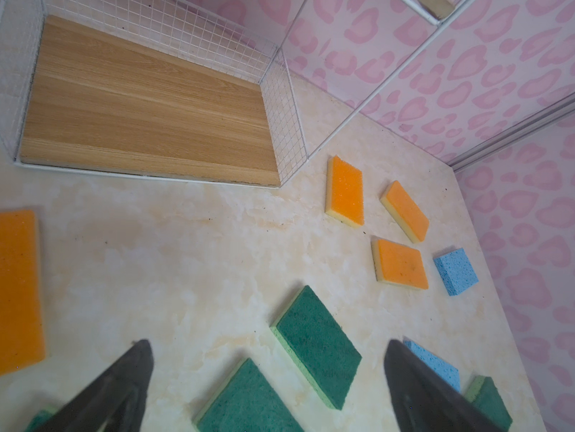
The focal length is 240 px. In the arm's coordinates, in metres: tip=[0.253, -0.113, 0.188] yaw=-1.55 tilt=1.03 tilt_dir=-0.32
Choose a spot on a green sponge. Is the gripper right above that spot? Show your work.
Green sponge: at (314, 341)
Where the gripper would land: (171, 353)
Error right in the image: about 0.160 m
Error up in the image: about 0.010 m
Image right, in the arm's axes = (cos(yaw), sin(yaw)) = (cos(-1.55), sin(-1.55)) = (0.021, -1.000)
Image up, in the arm's axes = (-sin(yaw), cos(yaw)) = (1.000, 0.021)
Move = error right * image right + error up * image up = 0.160 * (0.021, -1.000) + 0.010 * (1.000, 0.021) = (0.013, -0.160) m
Target = tip + move = (0.253, -0.113) + (0.013, -0.160) = (0.266, -0.273) m
Distance to move = sqrt(0.013^2 + (-0.160)^2) = 0.161 m
Lined up (within 0.02 m)? 0.161 >= 0.02, so no
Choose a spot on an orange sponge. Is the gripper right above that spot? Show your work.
Orange sponge: at (343, 188)
Where the gripper would land: (171, 353)
Error right in the image: about 0.250 m
Error up in the image: about 0.239 m
Image right, in the arm's axes = (cos(yaw), sin(yaw)) = (cos(-1.55), sin(-1.55)) = (0.021, -1.000)
Image up, in the arm's axes = (-sin(yaw), cos(yaw)) = (1.000, 0.021)
Move = error right * image right + error up * image up = 0.250 * (0.021, -1.000) + 0.239 * (1.000, 0.021) = (0.244, -0.245) m
Target = tip + move = (0.253, -0.113) + (0.244, -0.245) = (0.497, -0.358) m
Distance to move = sqrt(0.244^2 + (-0.245)^2) = 0.346 m
Lined up (within 0.02 m)? 0.346 >= 0.02, so no
